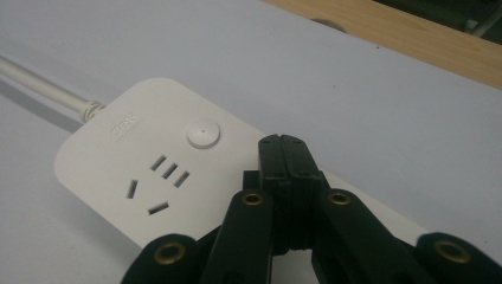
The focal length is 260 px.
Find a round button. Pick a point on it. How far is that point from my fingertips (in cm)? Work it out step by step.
Where the fingertips would meet: pixel (270, 156), depth ≈ 11.2 cm
Round button: pixel (203, 134), depth ≈ 11.4 cm
Ahead = object depth − fingertip depth = 11.4 − 11.2 = 0.2 cm
Right of the fingertips ≈ -3.0 cm
Down from the fingertips ≈ -1.0 cm
Straight-line distance = √(ahead² + right² + down²) = √(0.2² + (-3.0)² + (-1.0)²) = 3.2 cm
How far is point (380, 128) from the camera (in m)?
0.17
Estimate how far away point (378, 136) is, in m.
0.16
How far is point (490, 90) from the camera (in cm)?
19.4
